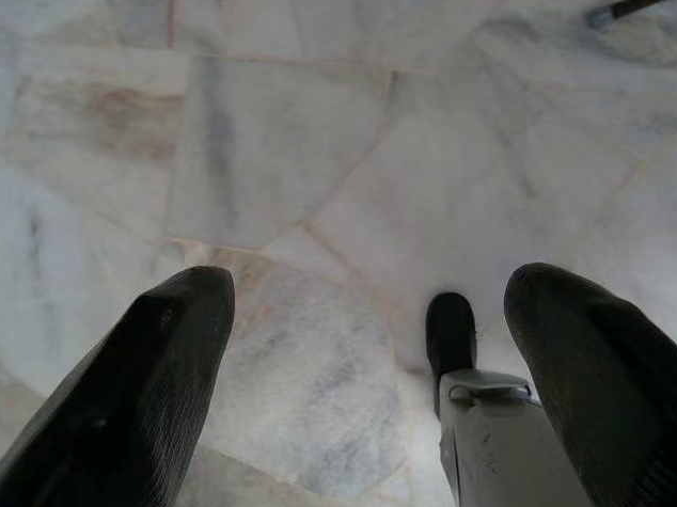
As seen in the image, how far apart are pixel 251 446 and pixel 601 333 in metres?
0.719

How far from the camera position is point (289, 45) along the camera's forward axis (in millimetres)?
722

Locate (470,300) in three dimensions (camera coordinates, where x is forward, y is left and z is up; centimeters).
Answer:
(65.8, -19.9, -7.1)

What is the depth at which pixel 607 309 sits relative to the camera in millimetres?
72

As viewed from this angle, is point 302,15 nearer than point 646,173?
No

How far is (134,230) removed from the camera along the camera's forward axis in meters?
0.755

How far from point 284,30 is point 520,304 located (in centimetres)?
74.8

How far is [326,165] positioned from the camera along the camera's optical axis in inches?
27.65

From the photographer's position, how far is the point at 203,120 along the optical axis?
742 mm

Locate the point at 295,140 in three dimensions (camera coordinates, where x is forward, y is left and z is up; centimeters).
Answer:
(71.2, 7.0, 18.4)

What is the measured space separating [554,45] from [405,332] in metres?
0.496

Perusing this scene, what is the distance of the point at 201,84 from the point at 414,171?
0.394 m

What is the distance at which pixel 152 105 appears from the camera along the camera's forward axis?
0.768 meters

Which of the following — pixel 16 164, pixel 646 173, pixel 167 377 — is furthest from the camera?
pixel 16 164

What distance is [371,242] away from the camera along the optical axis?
0.686 m

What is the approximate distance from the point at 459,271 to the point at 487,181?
143 mm

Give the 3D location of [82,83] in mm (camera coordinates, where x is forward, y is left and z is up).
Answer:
(816, 478, 317)

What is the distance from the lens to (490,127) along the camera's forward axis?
2.191 feet

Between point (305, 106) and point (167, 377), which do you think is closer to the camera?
point (167, 377)

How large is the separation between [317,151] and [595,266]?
455 millimetres

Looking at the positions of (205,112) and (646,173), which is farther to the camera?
(205,112)

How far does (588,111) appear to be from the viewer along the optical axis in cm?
64.9

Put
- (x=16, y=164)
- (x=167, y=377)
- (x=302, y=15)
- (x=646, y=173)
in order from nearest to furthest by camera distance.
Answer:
1. (x=167, y=377)
2. (x=646, y=173)
3. (x=302, y=15)
4. (x=16, y=164)
